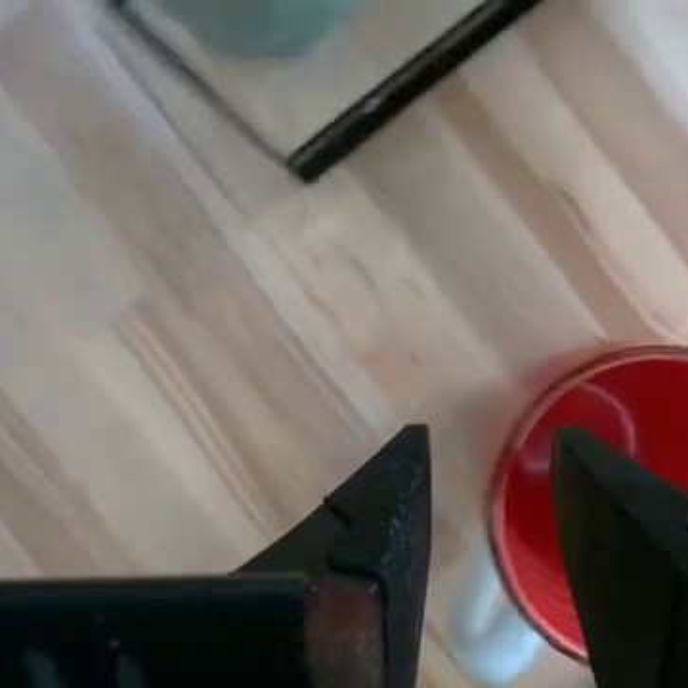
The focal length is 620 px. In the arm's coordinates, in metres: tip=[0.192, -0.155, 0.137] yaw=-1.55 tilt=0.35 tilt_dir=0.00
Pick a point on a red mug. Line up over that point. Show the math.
Red mug: pixel (669, 404)
Going straight down, the gripper lands at: (460, 387)
Error right in the image ≈ 0.077 m
Error up in the image ≈ -0.004 m
Image right, in the arm's axes = (cos(yaw), sin(yaw)) = (cos(-1.55), sin(-1.55)) = (0.021, -1.000)
Image up, in the arm's axes = (-sin(yaw), cos(yaw)) = (1.000, 0.021)
Move = error right · image right + error up · image up = 0.077 · (0.021, -1.000) + (-0.004) · (1.000, 0.021) = (-0.002, -0.077) m
Target = tip + move = (0.192, -0.155) + (-0.002, -0.077) = (0.190, -0.232) m
Distance to move = √((-0.002)² + (-0.077)²) = 0.077 m
Lined up before the move (within 0.02 m)? 0.077 ≥ 0.02, so no
